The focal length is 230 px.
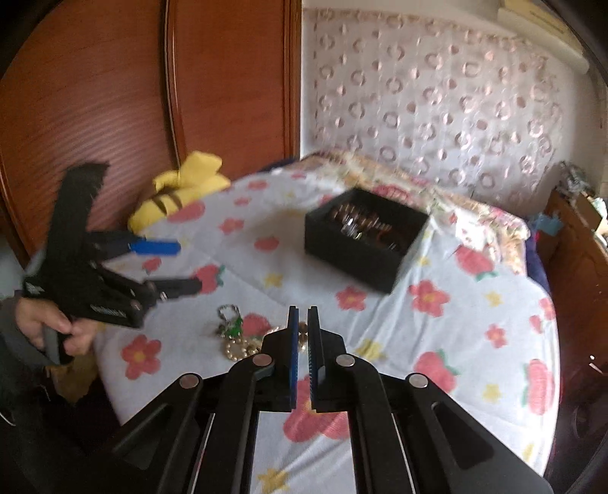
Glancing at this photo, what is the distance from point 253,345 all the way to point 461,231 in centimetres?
96.6

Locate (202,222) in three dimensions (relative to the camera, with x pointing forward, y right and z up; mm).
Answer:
(369, -170, 58)

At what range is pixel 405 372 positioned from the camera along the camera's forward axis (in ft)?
0.60

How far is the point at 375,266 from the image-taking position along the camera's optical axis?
0.24m

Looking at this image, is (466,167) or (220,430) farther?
(466,167)

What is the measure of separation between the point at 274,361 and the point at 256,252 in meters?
0.25

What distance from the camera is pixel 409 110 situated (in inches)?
59.08

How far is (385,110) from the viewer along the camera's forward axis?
162.1 cm

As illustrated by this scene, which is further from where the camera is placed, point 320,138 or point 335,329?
point 320,138

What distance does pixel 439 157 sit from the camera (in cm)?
159.4

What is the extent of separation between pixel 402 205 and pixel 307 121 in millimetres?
2177

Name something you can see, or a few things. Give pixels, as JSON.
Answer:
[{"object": "black box", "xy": [365, 238]}]

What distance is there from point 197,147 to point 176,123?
0.15 meters

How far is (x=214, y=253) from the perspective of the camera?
0.31m

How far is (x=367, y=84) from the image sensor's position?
1.55m

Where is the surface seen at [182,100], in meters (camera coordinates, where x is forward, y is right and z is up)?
(0.642, -0.446, 0.578)

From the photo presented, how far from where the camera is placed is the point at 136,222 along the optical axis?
0.54 metres

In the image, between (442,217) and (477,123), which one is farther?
(477,123)
